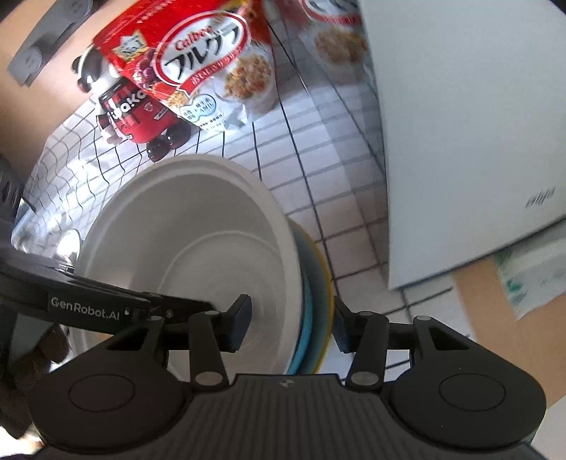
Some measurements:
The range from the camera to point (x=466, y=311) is 15.3 centimeters.
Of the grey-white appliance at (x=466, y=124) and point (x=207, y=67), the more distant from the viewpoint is point (x=207, y=67).
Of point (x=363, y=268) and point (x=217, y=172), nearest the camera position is point (x=217, y=172).
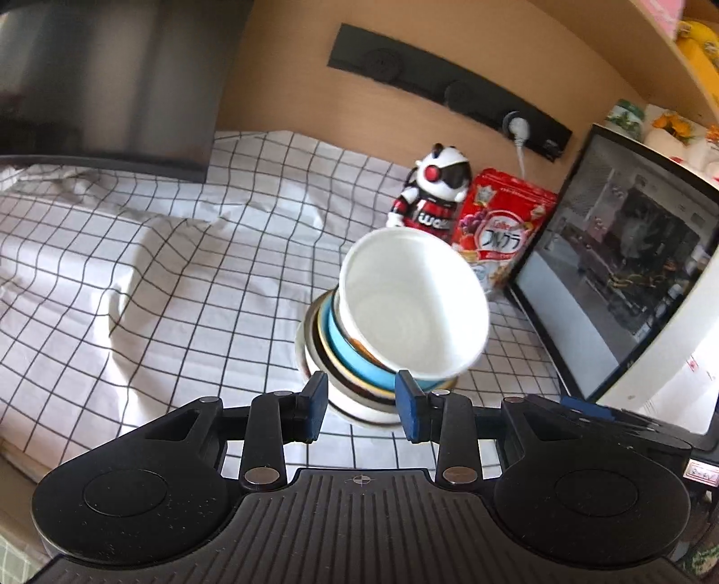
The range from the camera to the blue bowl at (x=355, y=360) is 28.8 centimeters.
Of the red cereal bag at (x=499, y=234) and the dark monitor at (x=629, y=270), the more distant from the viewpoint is the red cereal bag.
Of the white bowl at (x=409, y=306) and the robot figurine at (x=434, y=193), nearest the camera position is the white bowl.
